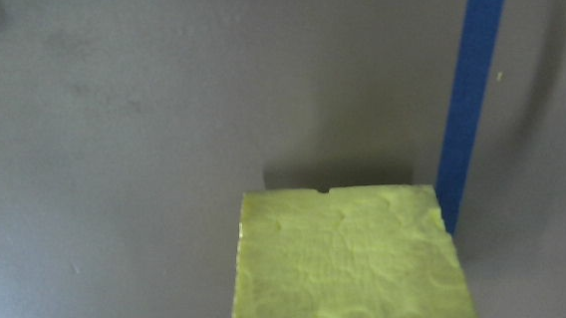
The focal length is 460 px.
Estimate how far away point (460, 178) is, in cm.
16.2
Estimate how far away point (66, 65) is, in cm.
14.2
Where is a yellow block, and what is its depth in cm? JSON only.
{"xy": [353, 307], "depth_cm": 11.2}
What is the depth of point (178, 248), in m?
0.185
